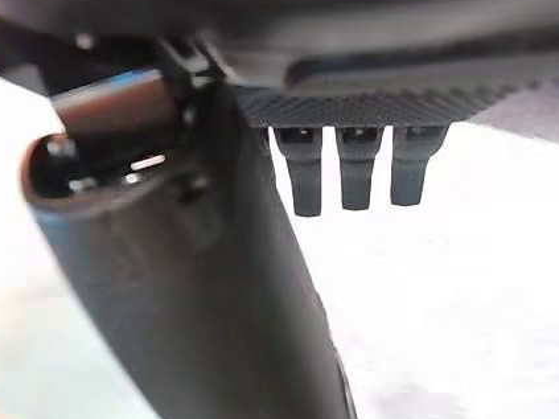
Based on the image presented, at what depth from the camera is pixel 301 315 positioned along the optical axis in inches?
3.26

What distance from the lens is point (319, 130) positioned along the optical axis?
117mm

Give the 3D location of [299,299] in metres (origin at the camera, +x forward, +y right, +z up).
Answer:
(0.082, 0.004, -0.019)

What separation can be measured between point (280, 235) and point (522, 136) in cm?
74.6

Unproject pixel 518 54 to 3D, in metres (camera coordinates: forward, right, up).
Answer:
(0.051, 0.031, 0.020)

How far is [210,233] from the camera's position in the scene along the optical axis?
6.4cm

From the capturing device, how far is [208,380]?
7.4cm

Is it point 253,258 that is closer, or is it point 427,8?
point 427,8

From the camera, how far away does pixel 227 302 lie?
2.71 inches

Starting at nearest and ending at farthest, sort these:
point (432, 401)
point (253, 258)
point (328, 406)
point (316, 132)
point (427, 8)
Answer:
point (427, 8) < point (253, 258) < point (328, 406) < point (316, 132) < point (432, 401)

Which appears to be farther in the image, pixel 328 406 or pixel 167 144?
pixel 328 406

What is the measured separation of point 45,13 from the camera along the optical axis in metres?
0.054

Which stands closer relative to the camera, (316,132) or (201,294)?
(201,294)

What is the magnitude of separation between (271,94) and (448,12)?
0.032m

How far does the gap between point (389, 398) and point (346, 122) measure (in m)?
0.474

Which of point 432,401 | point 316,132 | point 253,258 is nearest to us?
point 253,258

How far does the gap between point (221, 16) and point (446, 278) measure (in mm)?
565

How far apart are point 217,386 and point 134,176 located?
4.2cm

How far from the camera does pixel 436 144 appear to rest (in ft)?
0.367

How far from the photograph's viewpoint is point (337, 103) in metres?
0.072

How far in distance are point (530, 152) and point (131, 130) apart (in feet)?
2.416

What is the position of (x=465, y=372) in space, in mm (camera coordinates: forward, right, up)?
(449, 225, -196)

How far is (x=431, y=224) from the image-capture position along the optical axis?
62.6 cm
